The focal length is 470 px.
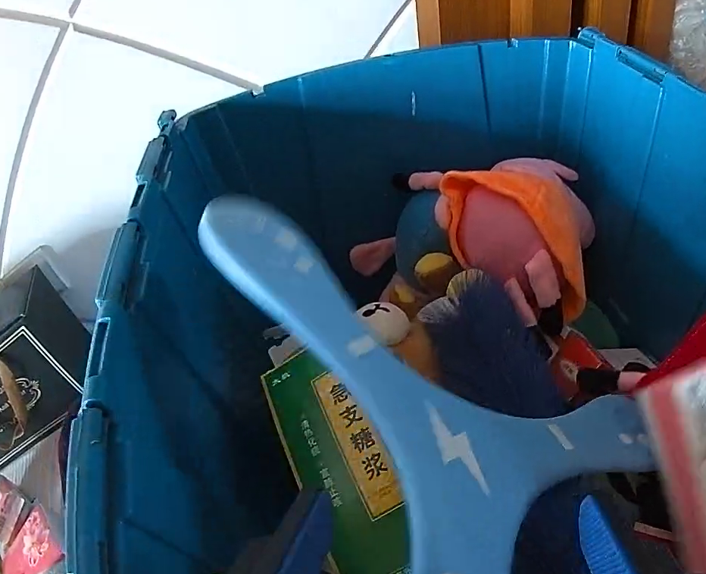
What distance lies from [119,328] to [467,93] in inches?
14.19

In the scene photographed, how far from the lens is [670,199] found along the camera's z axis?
0.31 metres

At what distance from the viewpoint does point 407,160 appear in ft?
1.44

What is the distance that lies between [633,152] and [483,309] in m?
0.21

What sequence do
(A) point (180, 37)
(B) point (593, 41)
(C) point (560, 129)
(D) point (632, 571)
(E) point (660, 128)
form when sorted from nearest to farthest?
(D) point (632, 571), (E) point (660, 128), (B) point (593, 41), (C) point (560, 129), (A) point (180, 37)

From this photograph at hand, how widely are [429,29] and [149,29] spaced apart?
365 millimetres

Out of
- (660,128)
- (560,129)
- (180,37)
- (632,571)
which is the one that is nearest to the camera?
(632,571)

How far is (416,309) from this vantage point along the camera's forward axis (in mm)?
375

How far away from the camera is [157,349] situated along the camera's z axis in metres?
0.20

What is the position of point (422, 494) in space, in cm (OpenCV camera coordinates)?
(2.0, 6.3, 13.1)

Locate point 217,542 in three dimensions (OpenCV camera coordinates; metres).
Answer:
(-0.063, 0.103, 0.171)

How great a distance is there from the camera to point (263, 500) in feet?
0.77

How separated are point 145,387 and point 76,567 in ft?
0.29

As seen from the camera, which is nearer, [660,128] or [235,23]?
[660,128]

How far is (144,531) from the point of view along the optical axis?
0.13 meters

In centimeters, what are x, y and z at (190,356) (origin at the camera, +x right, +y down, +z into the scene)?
(-8.7, 3.3, 23.5)

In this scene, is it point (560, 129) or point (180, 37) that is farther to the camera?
point (180, 37)

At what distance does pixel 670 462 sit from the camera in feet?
0.55

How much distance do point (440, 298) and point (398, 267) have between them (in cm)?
9.1

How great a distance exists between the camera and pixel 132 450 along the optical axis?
5.92 inches

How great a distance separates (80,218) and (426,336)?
53.7 cm

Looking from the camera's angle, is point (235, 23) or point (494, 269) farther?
point (235, 23)

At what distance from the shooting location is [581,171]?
0.42 m
